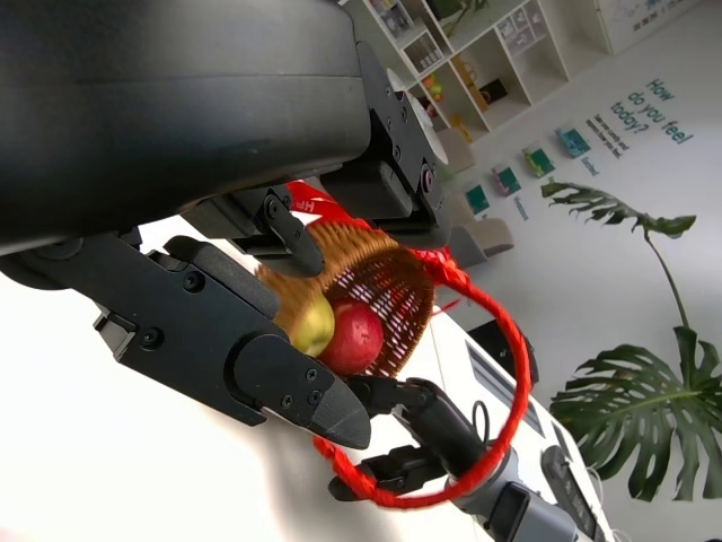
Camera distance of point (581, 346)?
approximately 103.3 in

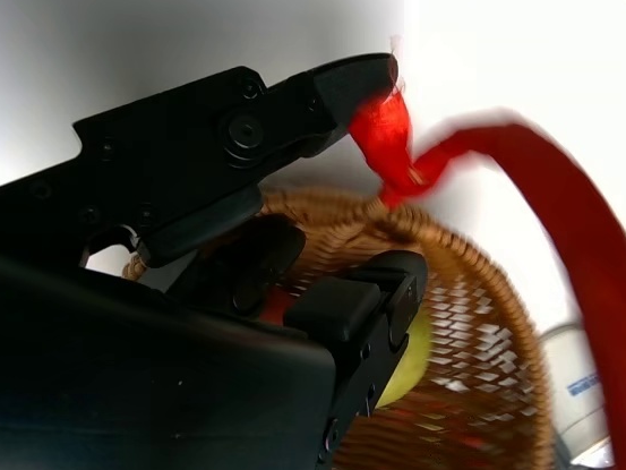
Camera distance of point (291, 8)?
approximately 6.2 in

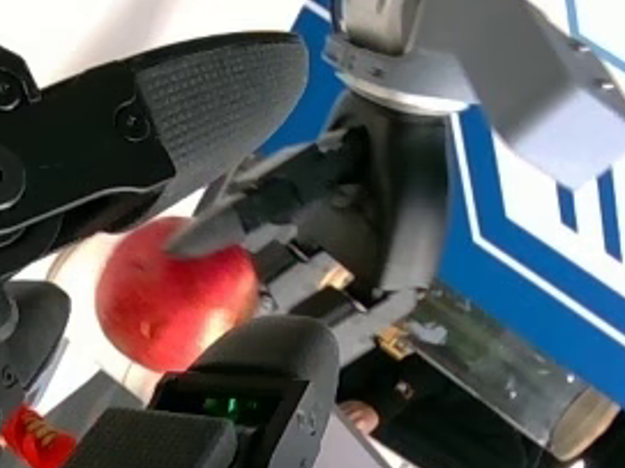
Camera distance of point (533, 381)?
approximately 68.4 in

